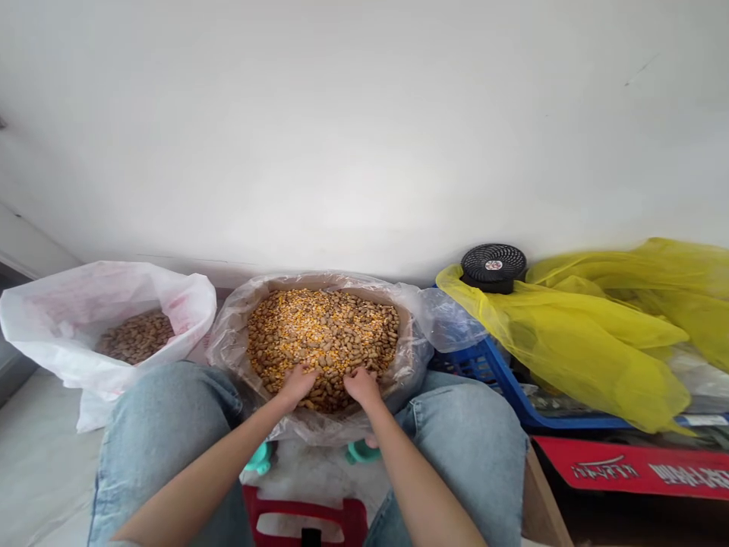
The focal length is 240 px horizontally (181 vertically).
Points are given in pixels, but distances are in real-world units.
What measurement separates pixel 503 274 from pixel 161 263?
3.176 feet

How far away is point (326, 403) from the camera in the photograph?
0.525 m

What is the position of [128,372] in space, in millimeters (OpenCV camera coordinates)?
(-397, 223, 356)

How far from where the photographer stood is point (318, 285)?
73.9 cm

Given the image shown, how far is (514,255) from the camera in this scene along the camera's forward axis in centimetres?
65.7

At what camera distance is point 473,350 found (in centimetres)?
60.6

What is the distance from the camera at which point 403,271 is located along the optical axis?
29.91 inches

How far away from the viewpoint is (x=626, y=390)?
497 mm

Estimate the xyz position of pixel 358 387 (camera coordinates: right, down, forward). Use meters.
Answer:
(-0.013, 0.276, 0.439)

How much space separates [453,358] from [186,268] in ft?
2.728

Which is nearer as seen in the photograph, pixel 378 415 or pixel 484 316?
pixel 378 415

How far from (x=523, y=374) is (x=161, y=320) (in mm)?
1053

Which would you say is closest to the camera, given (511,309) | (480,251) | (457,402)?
(457,402)

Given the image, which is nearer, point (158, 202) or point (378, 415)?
point (378, 415)

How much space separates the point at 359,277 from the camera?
72.9 centimetres

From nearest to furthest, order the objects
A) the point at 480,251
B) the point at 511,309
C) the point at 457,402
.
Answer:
the point at 457,402, the point at 511,309, the point at 480,251

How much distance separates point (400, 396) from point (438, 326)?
0.719ft

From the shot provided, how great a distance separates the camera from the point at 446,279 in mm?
639

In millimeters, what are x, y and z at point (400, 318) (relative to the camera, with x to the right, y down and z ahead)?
(100, 177, 730)

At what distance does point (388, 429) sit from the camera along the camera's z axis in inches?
14.20

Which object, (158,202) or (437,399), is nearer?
(437,399)

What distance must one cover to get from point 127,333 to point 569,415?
3.913 feet

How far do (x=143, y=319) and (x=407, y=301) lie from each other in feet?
2.749
